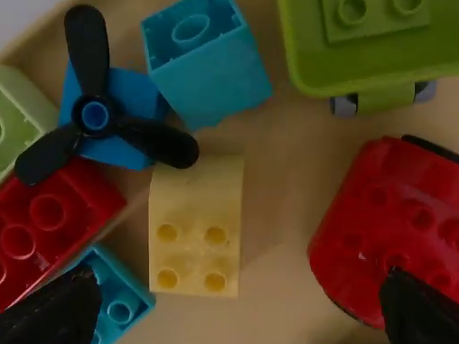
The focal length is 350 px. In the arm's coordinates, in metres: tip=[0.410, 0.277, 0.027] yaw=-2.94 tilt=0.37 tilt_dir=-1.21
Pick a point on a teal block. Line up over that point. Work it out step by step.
Teal block: at (209, 60)
Spot straight below the gripper: (242, 253)
Offset right in the image ≈ -0.010 m
Offset up in the image ≈ 0.062 m
Image right, in the arm's axes = (cos(yaw), sin(yaw)) = (cos(-2.94), sin(-2.94)) = (-0.980, -0.200)
Image up, in the arm's axes = (-sin(yaw), cos(yaw)) = (0.200, -0.980)
Move = offset right × image right + offset up × image up = -0.010 × (-0.980, -0.200) + 0.062 × (0.200, -0.980) = (0.022, -0.059) m
Goal = tip + move = (0.410, 0.277) + (0.022, -0.059) = (0.432, 0.218) m
Distance to move = √(0.022² + (-0.059)²) = 0.063 m
Lined up to begin with (within 0.02 m)? 0.063 ≥ 0.02, so no
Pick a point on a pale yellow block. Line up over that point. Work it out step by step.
Pale yellow block: at (195, 227)
Spot straight below the gripper: (242, 253)
Offset right in the image ≈ -0.017 m
Offset up in the image ≈ 0.009 m
Image right, in the arm's axes = (cos(yaw), sin(yaw)) = (cos(-2.94), sin(-2.94)) = (-0.980, -0.200)
Image up, in the arm's axes = (-sin(yaw), cos(yaw)) = (0.200, -0.980)
Move = offset right × image right + offset up × image up = -0.017 × (-0.980, -0.200) + 0.009 × (0.200, -0.980) = (0.018, -0.005) m
Goal = tip + move = (0.410, 0.277) + (0.018, -0.005) = (0.428, 0.272) m
Distance to move = √(0.018² + (-0.005)²) = 0.019 m
Lined up to begin with (within 0.02 m)? 0.019 < 0.02, so yes
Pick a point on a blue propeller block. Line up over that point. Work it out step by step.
Blue propeller block: at (95, 115)
Spot straight below the gripper: (242, 253)
Offset right in the image ≈ -0.047 m
Offset up in the image ≈ 0.046 m
Image right, in the arm's axes = (cos(yaw), sin(yaw)) = (cos(-2.94), sin(-2.94)) = (-0.980, -0.200)
Image up, in the arm's axes = (-sin(yaw), cos(yaw)) = (0.200, -0.980)
Move = offset right × image right + offset up × image up = -0.047 × (-0.980, -0.200) + 0.046 × (0.200, -0.980) = (0.055, -0.036) m
Goal = tip + move = (0.410, 0.277) + (0.055, -0.036) = (0.465, 0.241) m
Distance to move = √(0.055² + (-0.036)²) = 0.066 m
Lined up to begin with (within 0.02 m)? 0.066 ≥ 0.02, so no
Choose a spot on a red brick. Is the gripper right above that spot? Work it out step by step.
Red brick: at (24, 240)
Spot straight below the gripper: (242, 253)
Offset right in the image ≈ -0.079 m
Offset up in the image ≈ 0.002 m
Image right, in the arm's axes = (cos(yaw), sin(yaw)) = (cos(-2.94), sin(-2.94)) = (-0.980, -0.200)
Image up, in the arm's axes = (-sin(yaw), cos(yaw)) = (0.200, -0.980)
Move = offset right × image right + offset up × image up = -0.079 × (-0.980, -0.200) + 0.002 × (0.200, -0.980) = (0.078, 0.014) m
Goal = tip + move = (0.410, 0.277) + (0.078, 0.014) = (0.488, 0.291) m
Distance to move = √(0.078² + 0.014²) = 0.079 m
Lined up (within 0.02 m)? 0.079 ≥ 0.02, so no
